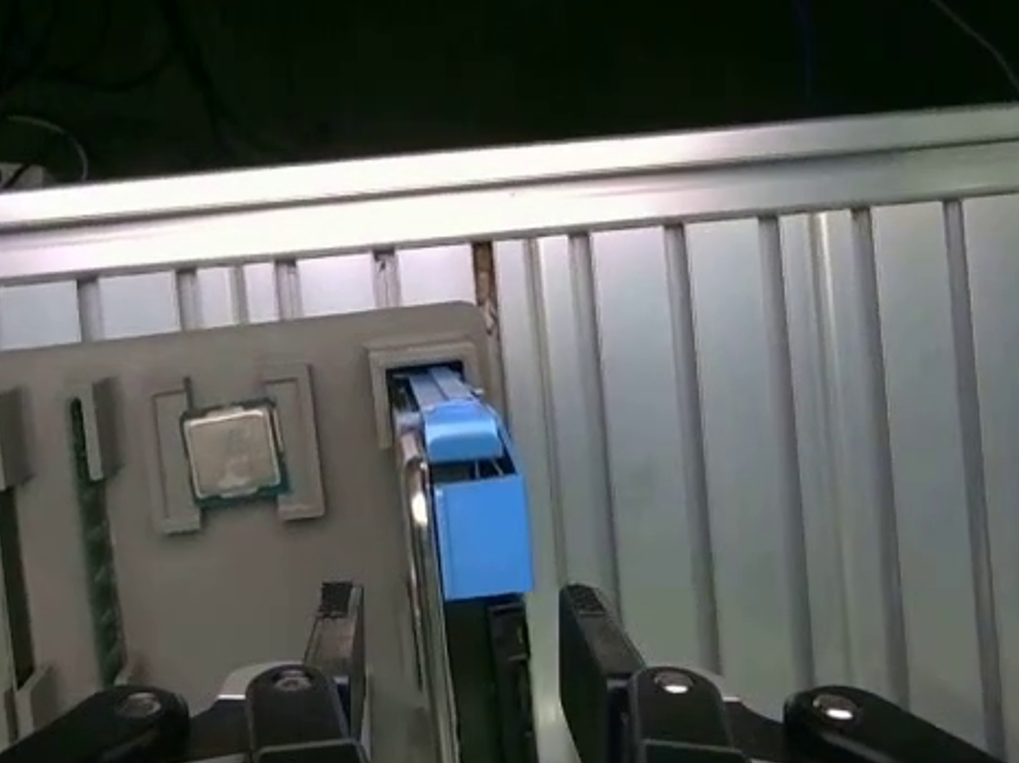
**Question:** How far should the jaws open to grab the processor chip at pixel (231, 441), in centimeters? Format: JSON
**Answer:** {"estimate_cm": 3.4}

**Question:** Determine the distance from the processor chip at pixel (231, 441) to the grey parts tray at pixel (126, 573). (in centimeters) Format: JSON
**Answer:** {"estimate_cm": 7.0}

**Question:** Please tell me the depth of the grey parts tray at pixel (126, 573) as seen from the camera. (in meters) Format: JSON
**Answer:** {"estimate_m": 0.339}

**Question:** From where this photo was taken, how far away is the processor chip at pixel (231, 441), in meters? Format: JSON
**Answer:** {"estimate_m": 0.329}

